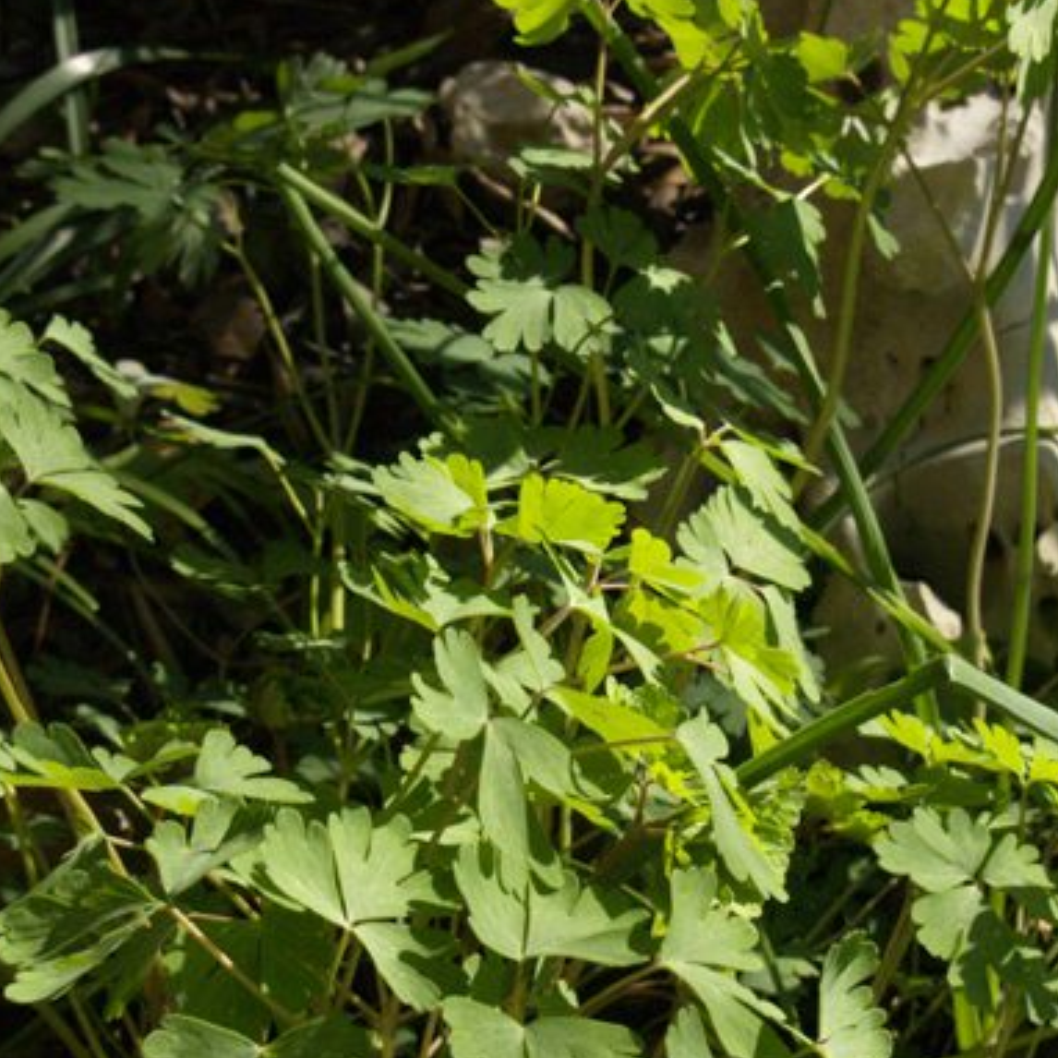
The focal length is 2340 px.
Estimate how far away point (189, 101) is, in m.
0.95
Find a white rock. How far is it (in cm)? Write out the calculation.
Pixel: (510, 114)
Edge pixels: (441, 106), (591, 120)
Size in pixels = sqrt((591 - 441)^2 + (120 - 106)^2) = 151 px
True size: about 5.7 cm
Depth = focal length * true size / size in pixels = 2340 * 5.7 / 151 = 88.3 cm
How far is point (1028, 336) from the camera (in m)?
0.84
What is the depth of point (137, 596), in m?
0.81
